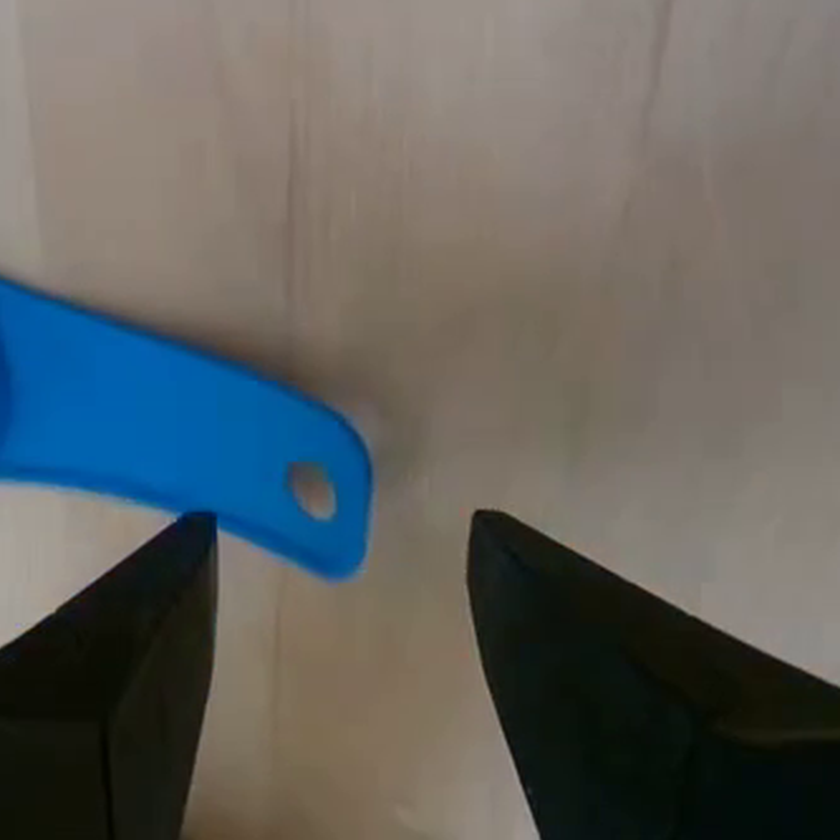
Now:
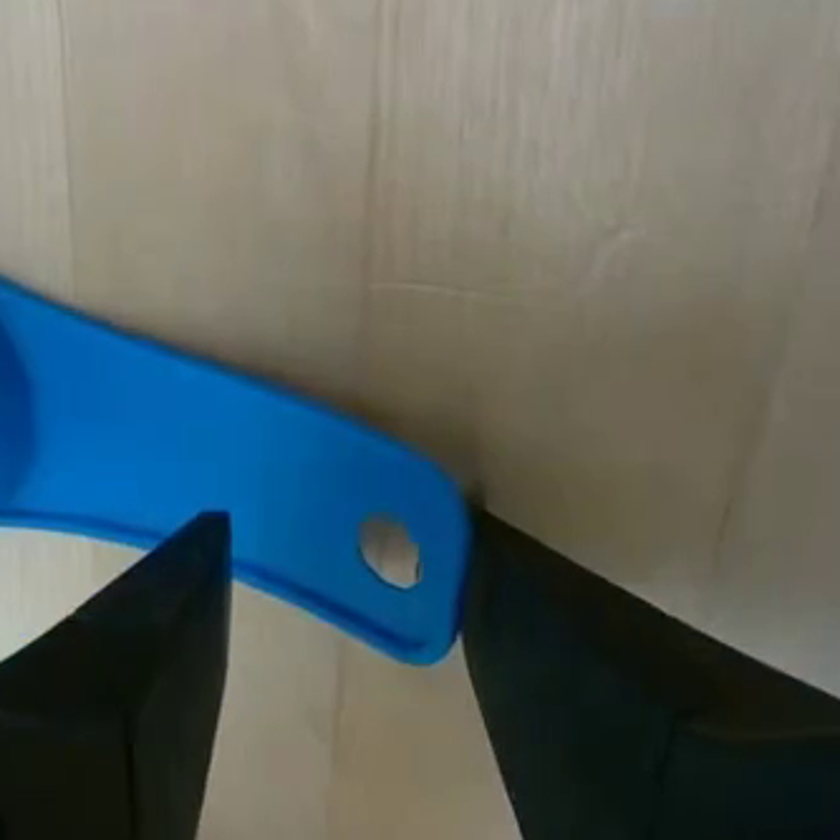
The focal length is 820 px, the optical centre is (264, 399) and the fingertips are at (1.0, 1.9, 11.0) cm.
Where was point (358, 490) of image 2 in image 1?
[286, 443]
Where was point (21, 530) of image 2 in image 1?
[1, 487]
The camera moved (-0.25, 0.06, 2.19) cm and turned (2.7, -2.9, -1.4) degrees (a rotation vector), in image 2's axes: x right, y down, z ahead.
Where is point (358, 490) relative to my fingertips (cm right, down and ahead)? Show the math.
Match in image 1: (286, 443)
Lens distortion: small
Corrected for the turn = (286, 443) rotated by (-2.7, 2.9, 1.4) degrees = (326, 483)
Parallax in x = 326 - 358 = -32 px
Pixels from centre = 326 - 264 = 62 px
Depth = (focal length × move right - pixels from centre × move ahead) / parallax = (820 × (-0.25) - 62 × 2.19) / (-32) = (-205 - 135.78) / (-32) = -340.78 / (-32) = 10.6 cm
Right of the camera = (x - centre x) × depth / focal length = (358 - 264) × 10.6 / 820 = 1.2 cm
Down from the camera = (y - centre y) × depth / focal length = (490 - 399) × 10.6 / 820 = 1.2 cm
Offset = (right, down, depth) - fingertips = (1.2, 1.2, 10.6) - (1.0, 1.9, 11.0) = (0.2, -0.7, -0.4) cm
If I closed now, would that point be between the fingertips? yes
